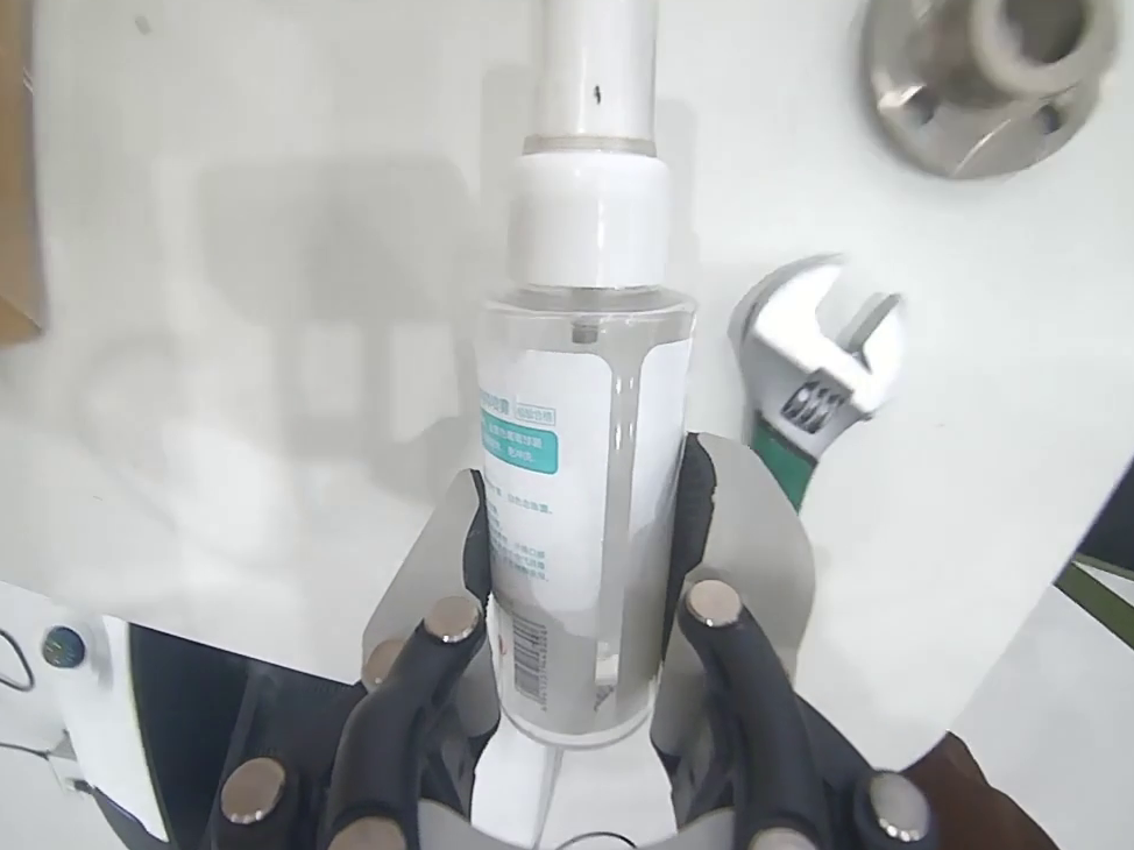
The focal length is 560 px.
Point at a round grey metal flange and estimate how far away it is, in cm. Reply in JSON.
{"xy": [989, 52], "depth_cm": 10.2}
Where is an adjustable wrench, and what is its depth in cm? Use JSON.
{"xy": [819, 354], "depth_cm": 14.1}
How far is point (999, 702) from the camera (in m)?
0.949
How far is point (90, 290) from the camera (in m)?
0.157
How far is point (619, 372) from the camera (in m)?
0.080
